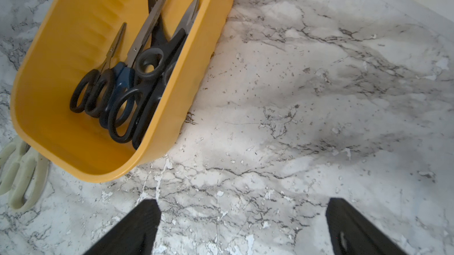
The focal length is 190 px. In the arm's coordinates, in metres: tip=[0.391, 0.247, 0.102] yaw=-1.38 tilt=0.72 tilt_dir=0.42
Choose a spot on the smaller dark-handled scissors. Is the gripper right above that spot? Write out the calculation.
Smaller dark-handled scissors: pixel (139, 73)
Where the gripper would land: (257, 183)
Error right in the image ≈ -0.110 m
Error up in the image ≈ 0.096 m
Image right, in the arm's axes = (cos(yaw), sin(yaw)) = (cos(-1.38), sin(-1.38)) = (0.190, -0.982)
Image up, in the arm's axes = (-sin(yaw), cos(yaw)) = (0.982, 0.190)
Move = error right * image right + error up * image up = -0.110 * (0.190, -0.982) + 0.096 * (0.982, 0.190) = (0.073, 0.126) m
Goal = tip + move = (0.391, 0.247) + (0.073, 0.126) = (0.464, 0.373) m
Length of the move = sqrt(0.073^2 + 0.126^2) = 0.146 m
Lined up (within 0.02 m)? 0.146 >= 0.02, so no
